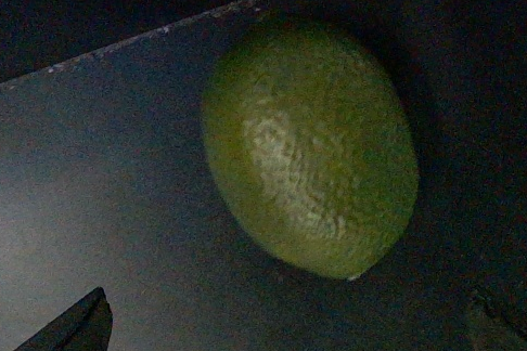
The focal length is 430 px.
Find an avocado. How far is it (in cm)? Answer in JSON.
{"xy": [309, 150], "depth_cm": 11.4}
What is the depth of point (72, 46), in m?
0.147
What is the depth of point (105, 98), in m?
0.161
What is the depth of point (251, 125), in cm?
11.8
